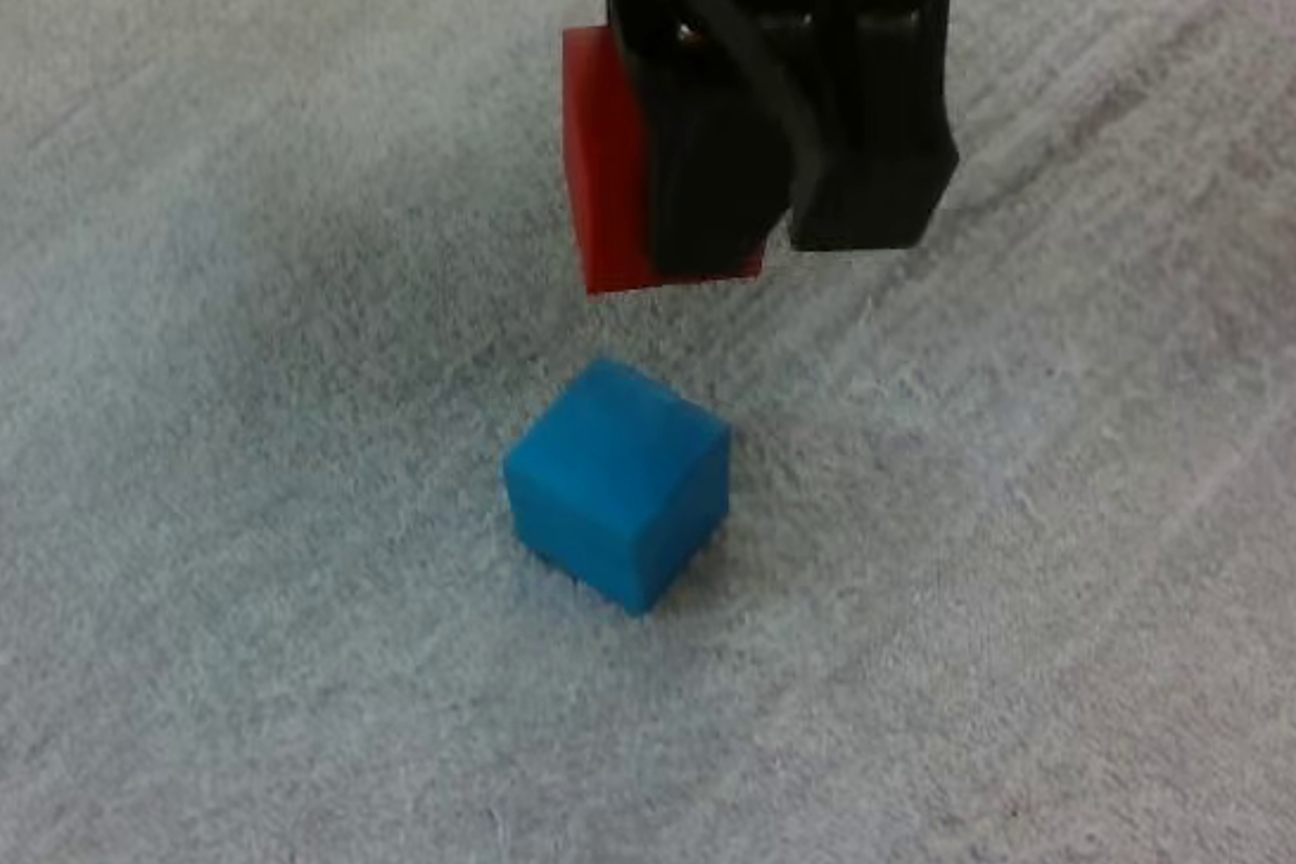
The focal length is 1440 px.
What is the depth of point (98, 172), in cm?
46.7
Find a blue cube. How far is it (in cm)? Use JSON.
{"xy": [615, 483], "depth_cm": 35.0}
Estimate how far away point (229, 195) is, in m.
0.459
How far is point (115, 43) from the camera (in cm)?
49.9
